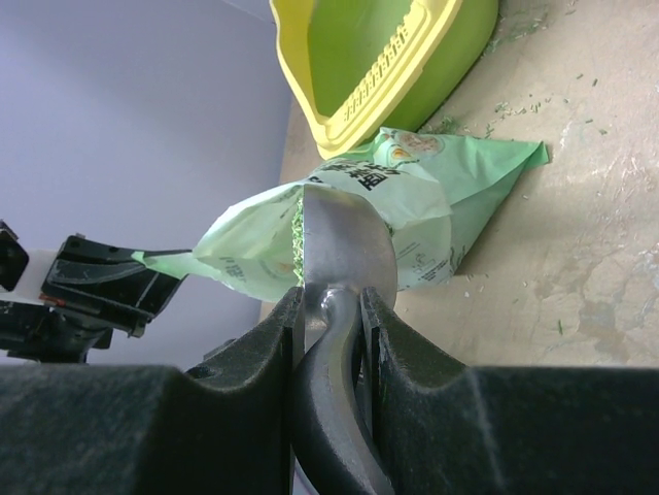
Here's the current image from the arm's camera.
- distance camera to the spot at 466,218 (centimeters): 36
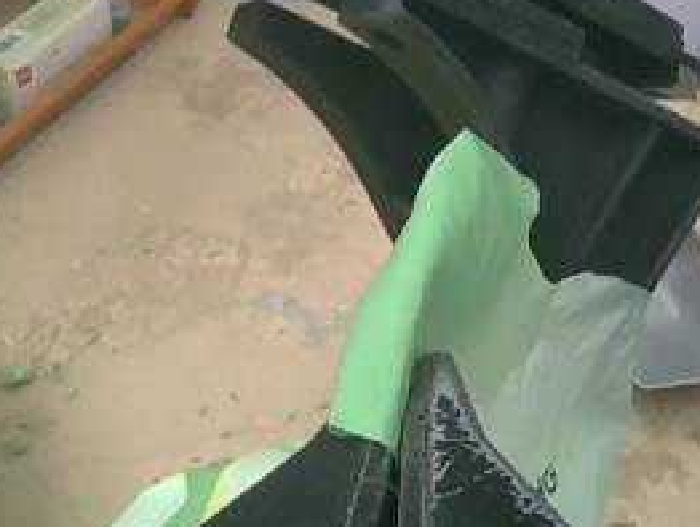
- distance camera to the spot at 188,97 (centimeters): 74
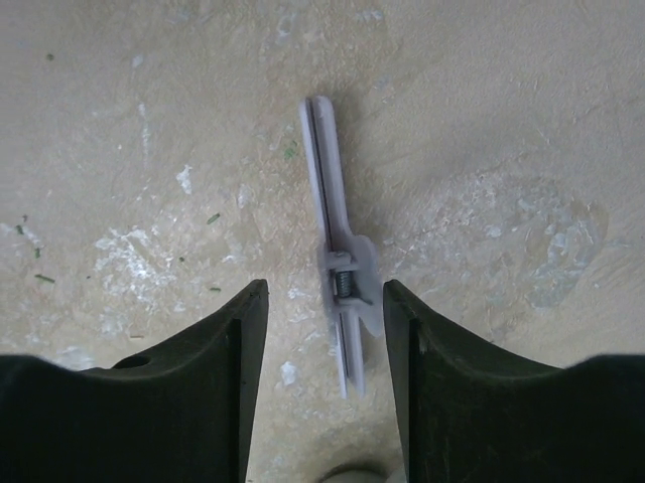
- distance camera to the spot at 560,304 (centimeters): 20
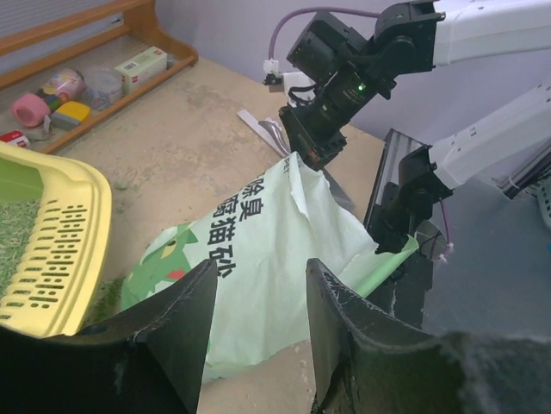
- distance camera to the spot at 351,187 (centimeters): 66
